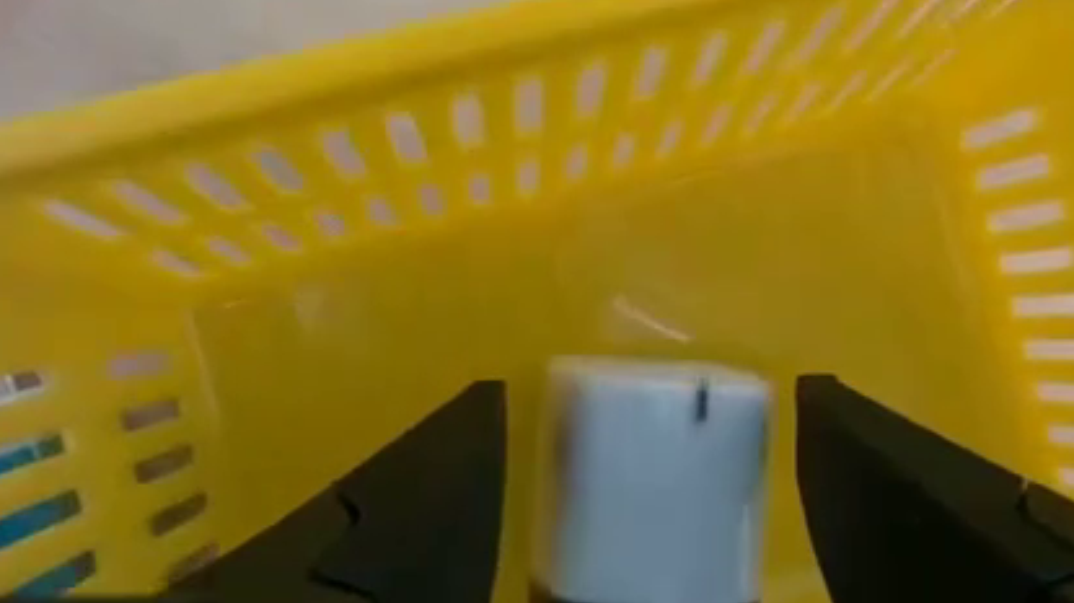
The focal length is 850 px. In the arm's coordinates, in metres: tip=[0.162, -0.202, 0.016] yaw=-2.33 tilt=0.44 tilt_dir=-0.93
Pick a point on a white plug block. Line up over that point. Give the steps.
White plug block: pixel (650, 500)
Spot straight below the gripper: (670, 422)
Offset right in the image ≈ -0.004 m
Offset up in the image ≈ -0.008 m
Image right, in the arm's axes = (cos(yaw), sin(yaw)) = (cos(-2.33), sin(-2.33)) = (-0.688, -0.725)
Image up, in the arm's axes = (-sin(yaw), cos(yaw)) = (0.725, -0.688)
Move = offset right × image right + offset up × image up = -0.004 × (-0.688, -0.725) + (-0.008) × (0.725, -0.688) = (-0.003, 0.008) m
New position = tip + move = (0.162, -0.202) + (-0.003, 0.008) = (0.159, -0.194) m
Distance to move = √((-0.003)² + 0.008²) = 0.009 m
Lined up before the move (within 0.02 m)? 0.009 < 0.02, so yes
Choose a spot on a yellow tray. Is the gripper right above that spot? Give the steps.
Yellow tray: pixel (1008, 185)
Spot straight below the gripper: (670, 422)
Offset right in the image ≈ 0.058 m
Offset up in the image ≈ 0.035 m
Image right, in the arm's axes = (cos(yaw), sin(yaw)) = (cos(-2.33), sin(-2.33)) = (-0.688, -0.725)
Image up, in the arm's axes = (-sin(yaw), cos(yaw)) = (0.725, -0.688)
Move = offset right × image right + offset up × image up = 0.058 × (-0.688, -0.725) + 0.035 × (0.725, -0.688) = (-0.015, -0.066) m
New position = tip + move = (0.162, -0.202) + (-0.015, -0.066) = (0.147, -0.268) m
Distance to move = √((-0.015)² + (-0.066)²) = 0.068 m
Lined up (within 0.02 m)? 0.068 ≥ 0.02, so no
